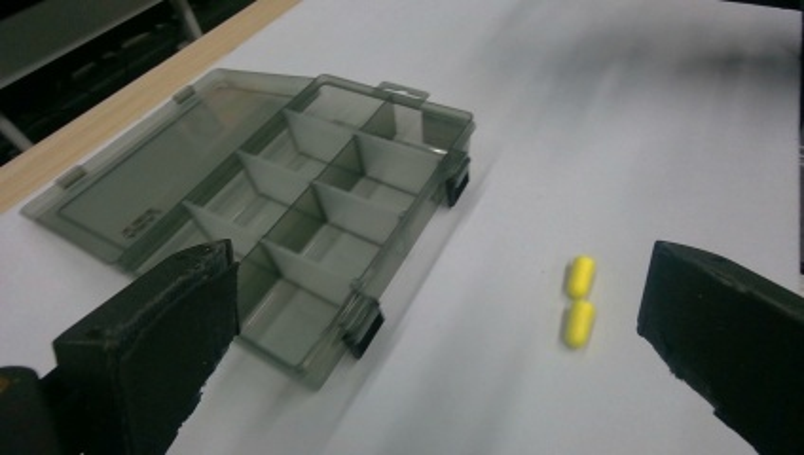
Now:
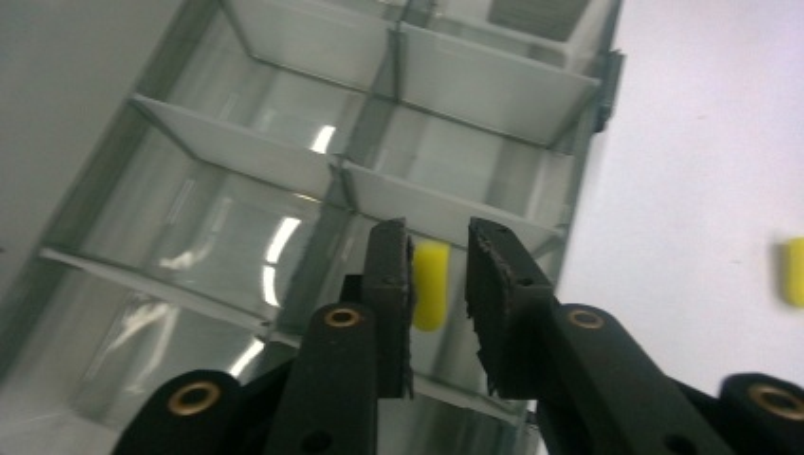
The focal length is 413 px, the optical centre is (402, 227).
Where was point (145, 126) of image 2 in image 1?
[238, 166]
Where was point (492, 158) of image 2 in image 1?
[408, 206]
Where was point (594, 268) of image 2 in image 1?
[453, 265]
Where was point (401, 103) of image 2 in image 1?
[366, 177]
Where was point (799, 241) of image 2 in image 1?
[575, 260]
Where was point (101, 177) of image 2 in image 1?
[214, 182]
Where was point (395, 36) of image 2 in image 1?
[354, 138]
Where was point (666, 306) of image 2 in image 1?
[492, 289]
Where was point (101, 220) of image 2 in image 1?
[208, 202]
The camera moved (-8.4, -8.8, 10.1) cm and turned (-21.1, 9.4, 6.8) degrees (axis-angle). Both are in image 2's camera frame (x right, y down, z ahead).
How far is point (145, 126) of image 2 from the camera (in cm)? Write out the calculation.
Same point in image 1: (238, 166)
Lens distortion: small
Without the rotation = (238, 166) rotated by (21.1, -9.4, -6.8) degrees = (105, 9)
Disparity in y = 9 - 126 = -117 px
Pixels from centre = 9 - 227 = -218 px
Depth = (focal length * move down - pixels from centre * move ahead) / disparity = (413 * (-8.8) - (-218) * 10.1) / (-117) = (-3634.4 - (-2201.8)) / (-117) = -1432.6 / (-117) = 12.2 cm
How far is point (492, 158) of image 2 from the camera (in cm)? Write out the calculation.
Same point in image 1: (408, 206)
Lens distortion: small
Without the rotation = (408, 206) rotated by (21.1, -9.4, -6.8) degrees = (324, 45)
Disparity in x = 324 - 492 = -168 px
Pixels from centre = 324 - 402 = -78 px
Depth = (focal length * move right - pixels from centre * move ahead) / disparity = (413 * (-8.4) - (-78) * 10.1) / (-168) = (-3469.2 - (-787.8)) / (-168) = -2681.4 / (-168) = 16.0 cm
